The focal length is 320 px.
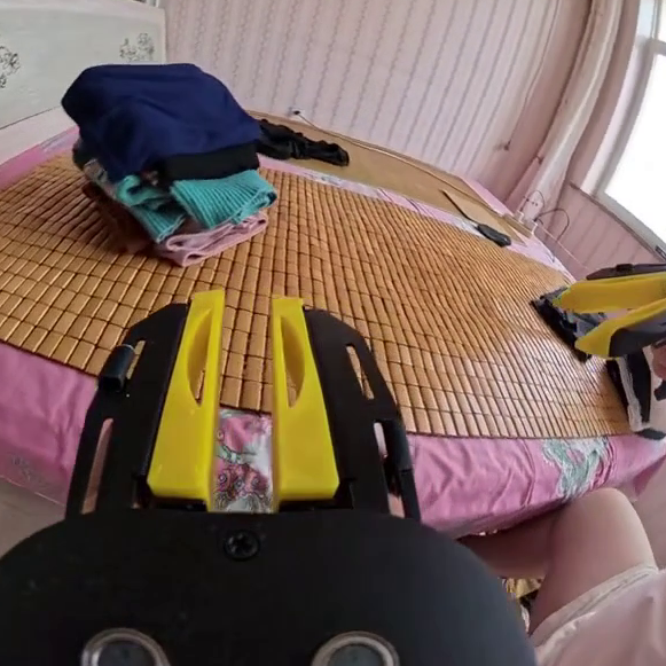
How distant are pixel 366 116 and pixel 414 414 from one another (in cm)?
220.2

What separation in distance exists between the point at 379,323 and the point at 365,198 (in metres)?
0.690

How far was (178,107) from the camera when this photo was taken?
1.392 ft

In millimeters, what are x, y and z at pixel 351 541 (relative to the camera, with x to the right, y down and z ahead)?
(5, 38, 54)

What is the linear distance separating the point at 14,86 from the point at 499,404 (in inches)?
61.91

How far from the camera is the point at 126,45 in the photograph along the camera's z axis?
953mm

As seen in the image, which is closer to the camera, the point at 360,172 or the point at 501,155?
the point at 360,172

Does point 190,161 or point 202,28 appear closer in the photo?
point 190,161

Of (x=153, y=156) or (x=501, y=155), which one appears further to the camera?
(x=501, y=155)

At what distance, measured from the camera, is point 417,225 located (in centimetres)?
114.9

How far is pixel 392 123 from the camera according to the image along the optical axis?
204.2cm

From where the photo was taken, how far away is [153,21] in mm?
1102

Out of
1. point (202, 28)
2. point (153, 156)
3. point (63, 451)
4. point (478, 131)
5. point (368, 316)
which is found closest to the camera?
point (63, 451)

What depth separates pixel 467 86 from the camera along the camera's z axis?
187.4cm

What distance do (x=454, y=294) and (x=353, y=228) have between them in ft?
1.123

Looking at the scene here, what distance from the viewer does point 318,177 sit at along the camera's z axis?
1175mm

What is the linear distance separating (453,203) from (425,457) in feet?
4.899

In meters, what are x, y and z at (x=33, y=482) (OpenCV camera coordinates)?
(-0.386, 0.226, 0.289)

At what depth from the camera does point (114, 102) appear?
0.337m

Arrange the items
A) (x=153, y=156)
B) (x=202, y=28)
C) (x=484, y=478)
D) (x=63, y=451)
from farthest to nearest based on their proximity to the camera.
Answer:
1. (x=202, y=28)
2. (x=484, y=478)
3. (x=153, y=156)
4. (x=63, y=451)

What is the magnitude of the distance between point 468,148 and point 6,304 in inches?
112.07

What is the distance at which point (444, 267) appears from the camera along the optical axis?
966 millimetres

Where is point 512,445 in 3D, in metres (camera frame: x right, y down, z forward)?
(0.344, 0.212, 0.558)
